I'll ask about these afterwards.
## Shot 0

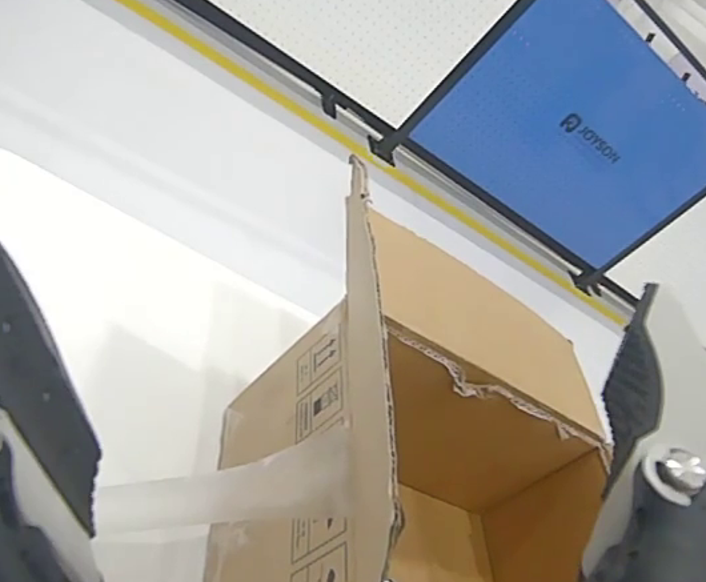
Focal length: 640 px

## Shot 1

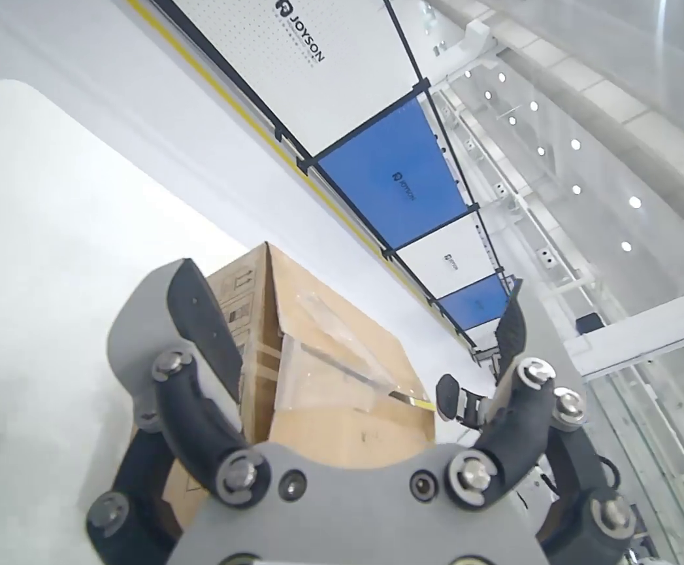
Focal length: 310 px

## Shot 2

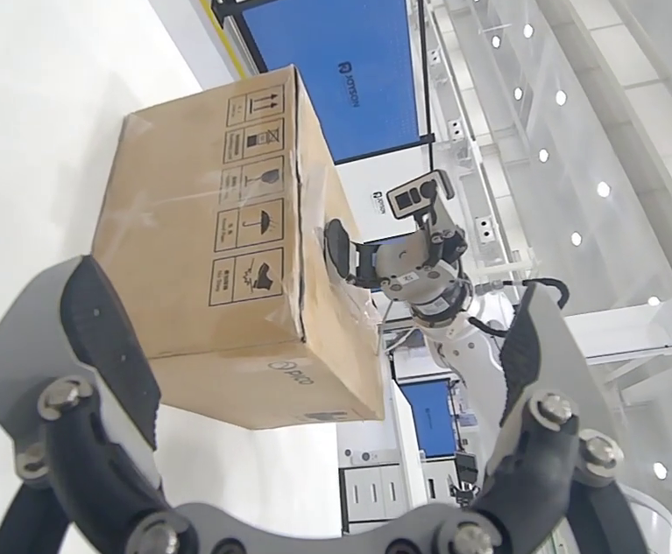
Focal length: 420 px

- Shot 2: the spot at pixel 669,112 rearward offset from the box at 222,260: 451 cm
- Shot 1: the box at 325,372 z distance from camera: 29 cm
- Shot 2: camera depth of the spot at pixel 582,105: 566 cm
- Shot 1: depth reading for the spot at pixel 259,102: 208 cm
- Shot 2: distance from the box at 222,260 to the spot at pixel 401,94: 279 cm
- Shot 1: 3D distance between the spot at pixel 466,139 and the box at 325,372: 690 cm
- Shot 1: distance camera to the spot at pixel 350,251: 268 cm
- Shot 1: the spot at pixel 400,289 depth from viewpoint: 341 cm
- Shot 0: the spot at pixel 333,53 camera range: 240 cm
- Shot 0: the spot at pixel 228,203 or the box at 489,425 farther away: the spot at pixel 228,203
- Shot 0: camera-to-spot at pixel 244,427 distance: 46 cm
